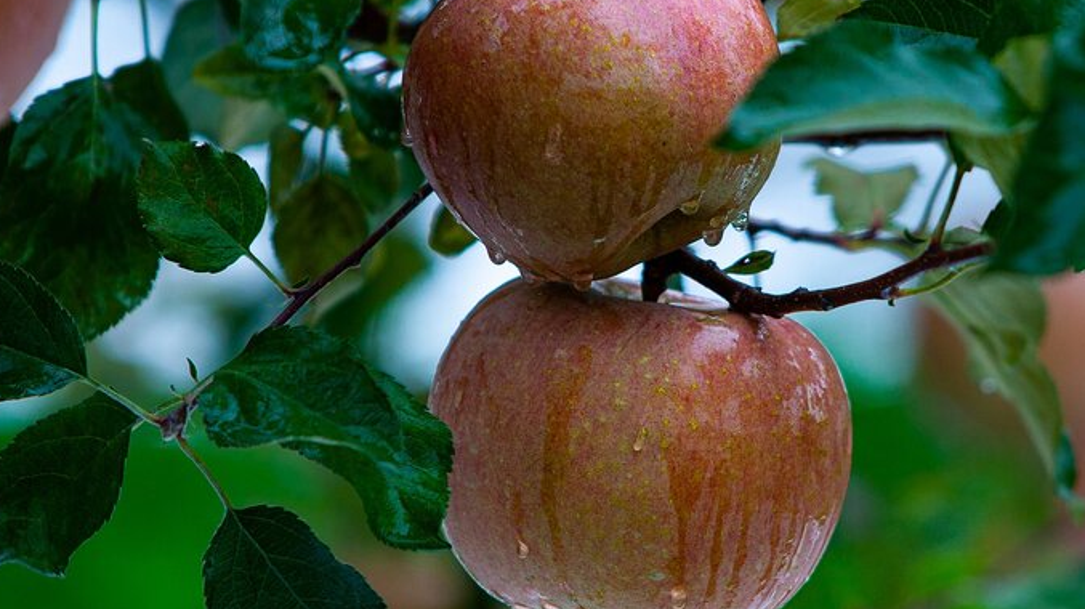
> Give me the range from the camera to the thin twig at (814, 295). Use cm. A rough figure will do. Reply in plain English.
50 cm from the camera.
